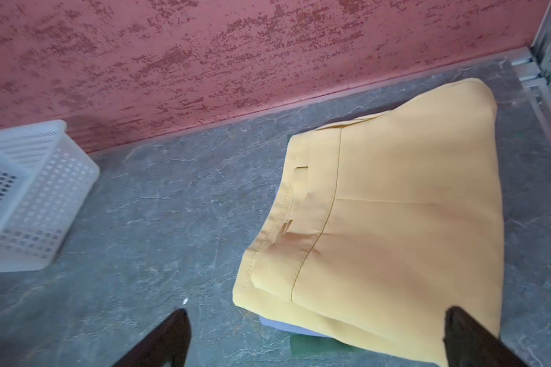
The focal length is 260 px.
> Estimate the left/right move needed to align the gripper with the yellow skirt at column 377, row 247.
5.2cm to the right
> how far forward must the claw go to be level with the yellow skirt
roughly 10.7cm
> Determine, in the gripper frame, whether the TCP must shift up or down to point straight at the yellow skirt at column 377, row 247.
down
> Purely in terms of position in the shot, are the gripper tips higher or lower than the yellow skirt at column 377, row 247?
lower
